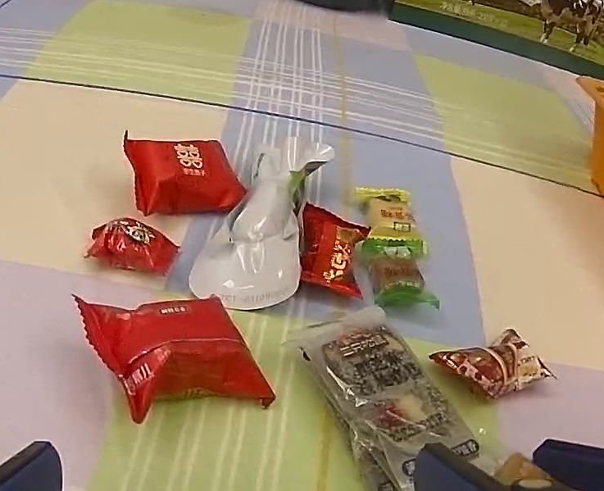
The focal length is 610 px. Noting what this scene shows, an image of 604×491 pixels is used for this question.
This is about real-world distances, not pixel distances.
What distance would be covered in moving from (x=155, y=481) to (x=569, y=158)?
39.8 centimetres

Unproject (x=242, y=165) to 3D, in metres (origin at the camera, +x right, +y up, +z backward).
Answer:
(-0.033, 0.046, -0.347)

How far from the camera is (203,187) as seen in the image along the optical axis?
0.968 ft

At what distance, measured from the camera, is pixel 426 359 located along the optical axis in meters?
0.26

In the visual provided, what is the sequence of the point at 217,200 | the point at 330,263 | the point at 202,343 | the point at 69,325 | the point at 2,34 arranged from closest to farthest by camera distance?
1. the point at 202,343
2. the point at 69,325
3. the point at 330,263
4. the point at 217,200
5. the point at 2,34

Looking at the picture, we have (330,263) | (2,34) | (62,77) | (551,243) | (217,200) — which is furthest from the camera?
(2,34)

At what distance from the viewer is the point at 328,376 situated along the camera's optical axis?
22.1cm

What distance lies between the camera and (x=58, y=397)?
8.16 inches

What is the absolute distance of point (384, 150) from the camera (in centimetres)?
39.2

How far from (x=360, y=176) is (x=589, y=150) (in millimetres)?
240

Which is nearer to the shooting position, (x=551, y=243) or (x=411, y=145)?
(x=551, y=243)

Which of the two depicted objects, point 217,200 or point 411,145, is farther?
point 411,145

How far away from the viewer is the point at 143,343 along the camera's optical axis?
0.643 ft

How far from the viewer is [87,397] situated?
210 mm

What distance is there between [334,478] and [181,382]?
0.212 feet

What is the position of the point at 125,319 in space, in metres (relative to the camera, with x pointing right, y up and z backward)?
(-0.060, -0.025, -0.203)

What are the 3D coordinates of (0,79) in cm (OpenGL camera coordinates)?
(-20.5, 11.9, -37.7)

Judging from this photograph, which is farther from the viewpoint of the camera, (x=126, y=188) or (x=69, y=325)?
(x=126, y=188)

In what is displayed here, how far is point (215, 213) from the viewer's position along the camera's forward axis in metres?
0.31

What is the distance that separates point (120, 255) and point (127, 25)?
0.30 m

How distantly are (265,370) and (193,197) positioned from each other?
0.328 ft

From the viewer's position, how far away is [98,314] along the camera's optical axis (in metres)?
0.20

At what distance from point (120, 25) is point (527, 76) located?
39.1cm
